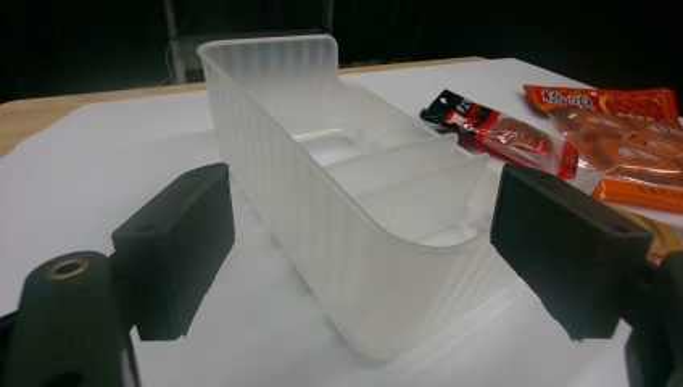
Between the bin at (x=355, y=210) and point (x=442, y=371), how much farther out is the latter? -> 5.1 cm
Find which of point (x=202, y=282) and point (x=79, y=145) lies farther from the camera. -> point (x=79, y=145)
20 cm: is point (x=448, y=365) farther than that from the camera? -> no
